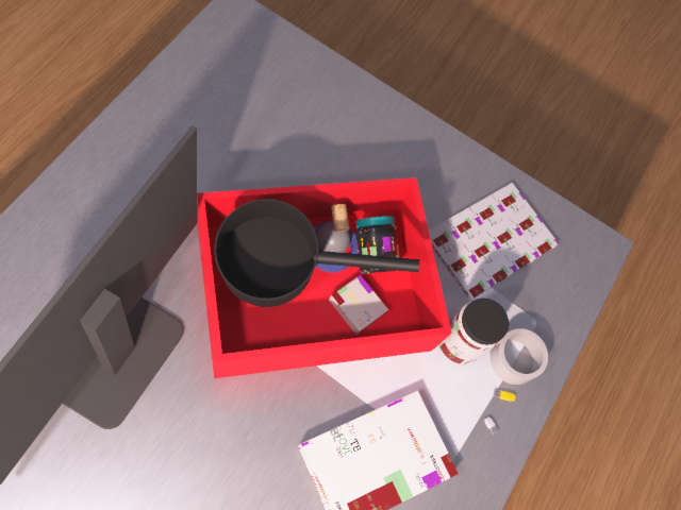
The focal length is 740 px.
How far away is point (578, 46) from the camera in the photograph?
257.8 cm

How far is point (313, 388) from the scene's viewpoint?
51.63 inches

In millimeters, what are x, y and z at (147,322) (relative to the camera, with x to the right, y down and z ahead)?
(-337, 118, 1294)

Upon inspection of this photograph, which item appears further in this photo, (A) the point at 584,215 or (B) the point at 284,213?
(A) the point at 584,215

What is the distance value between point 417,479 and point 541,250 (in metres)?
0.529

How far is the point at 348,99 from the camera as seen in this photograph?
1.555 meters

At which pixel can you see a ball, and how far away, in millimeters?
(332, 239), 1354 millimeters

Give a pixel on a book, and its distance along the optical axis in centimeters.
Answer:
(491,240), 147.2 centimeters

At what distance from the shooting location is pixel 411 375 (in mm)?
1350

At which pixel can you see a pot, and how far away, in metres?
[280, 253], 1.305 metres

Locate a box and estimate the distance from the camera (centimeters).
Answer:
[358,305], 135.1 centimeters

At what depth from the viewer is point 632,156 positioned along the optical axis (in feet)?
8.000

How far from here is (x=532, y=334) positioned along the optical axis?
1.371 metres

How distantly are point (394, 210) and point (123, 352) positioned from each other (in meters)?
0.581

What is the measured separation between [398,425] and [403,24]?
1608mm

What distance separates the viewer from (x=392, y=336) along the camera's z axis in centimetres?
124.4

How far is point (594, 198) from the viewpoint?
92.49 inches

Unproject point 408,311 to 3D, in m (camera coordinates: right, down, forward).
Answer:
(0.127, 0.107, 1.392)

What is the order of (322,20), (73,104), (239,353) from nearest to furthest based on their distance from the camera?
(239,353)
(73,104)
(322,20)

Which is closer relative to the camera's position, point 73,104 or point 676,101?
point 73,104

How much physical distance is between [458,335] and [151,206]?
56.6 cm
